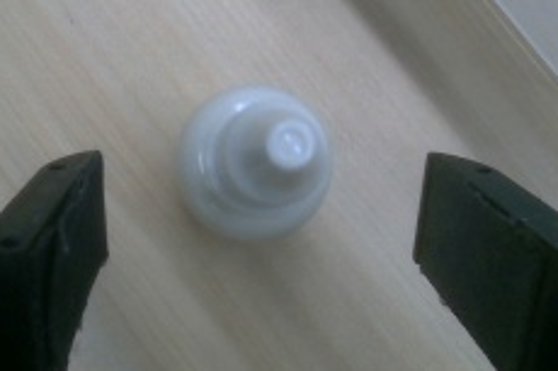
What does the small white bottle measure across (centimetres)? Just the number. 4.3
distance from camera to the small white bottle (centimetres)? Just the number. 14.9
